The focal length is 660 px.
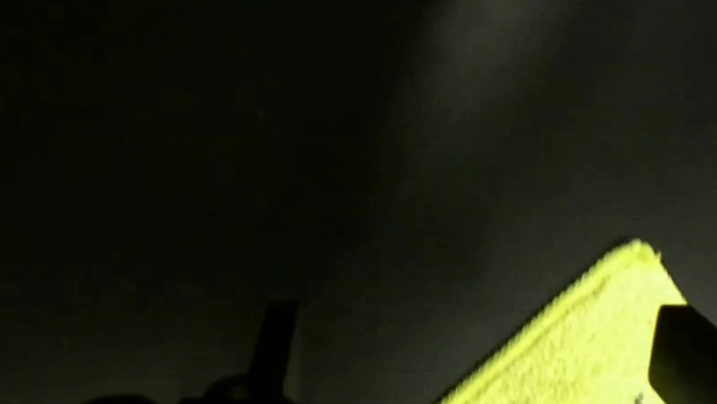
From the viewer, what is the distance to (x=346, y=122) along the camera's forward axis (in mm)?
216

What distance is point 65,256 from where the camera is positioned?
205mm

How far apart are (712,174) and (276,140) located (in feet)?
0.49

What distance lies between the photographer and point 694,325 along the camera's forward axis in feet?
0.47

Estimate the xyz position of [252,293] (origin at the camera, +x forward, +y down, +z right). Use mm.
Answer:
(211, 30, -34)

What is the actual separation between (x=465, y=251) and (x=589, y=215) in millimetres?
44

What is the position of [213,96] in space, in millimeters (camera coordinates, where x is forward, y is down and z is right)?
(211, -33, -46)

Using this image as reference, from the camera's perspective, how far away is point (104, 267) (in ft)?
0.68

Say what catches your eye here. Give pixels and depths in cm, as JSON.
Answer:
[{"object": "towel", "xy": [567, 391], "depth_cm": 22.2}]

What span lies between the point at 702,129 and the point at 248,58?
0.508 feet

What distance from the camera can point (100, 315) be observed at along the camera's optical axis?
0.675 ft

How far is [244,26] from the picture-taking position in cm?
21.2

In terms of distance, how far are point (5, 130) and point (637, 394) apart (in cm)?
22.3

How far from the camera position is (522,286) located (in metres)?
0.22

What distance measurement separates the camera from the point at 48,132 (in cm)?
20.5
